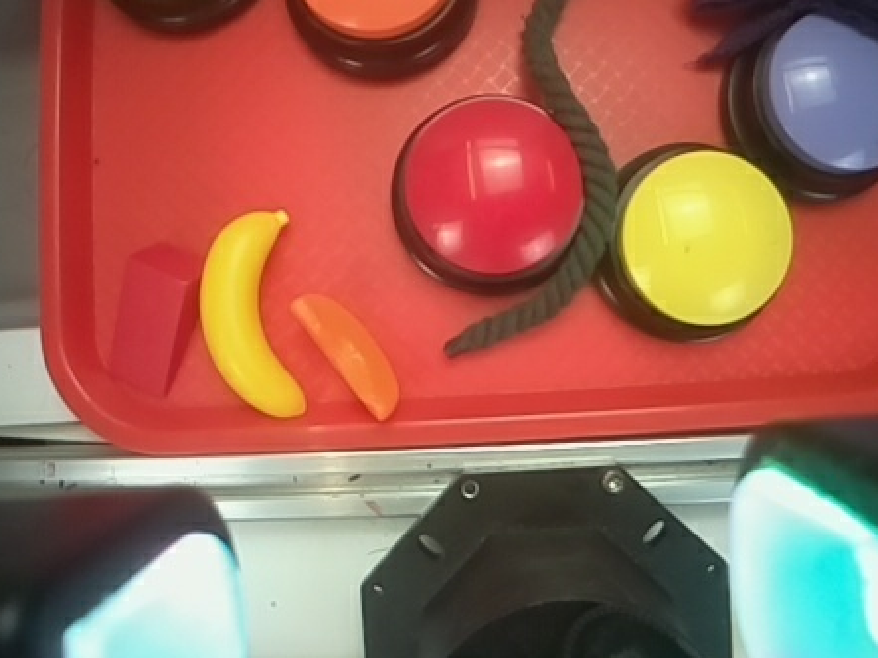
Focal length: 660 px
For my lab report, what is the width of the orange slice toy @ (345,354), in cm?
2.0 centimeters

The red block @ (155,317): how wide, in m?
0.034 meters

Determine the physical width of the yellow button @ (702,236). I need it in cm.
7.4 centimeters

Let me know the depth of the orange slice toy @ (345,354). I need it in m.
0.270 meters

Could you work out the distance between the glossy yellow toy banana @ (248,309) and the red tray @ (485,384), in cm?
10.6 centimeters

